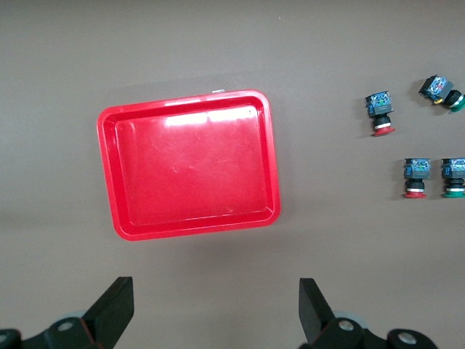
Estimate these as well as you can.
Centering the claw on the red tray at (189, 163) means moving it 8.1 centimeters to the left and 5.5 centimeters up.
Moving straight along its axis, the tool tip reaches the level of the red tray after 41.4 centimeters.
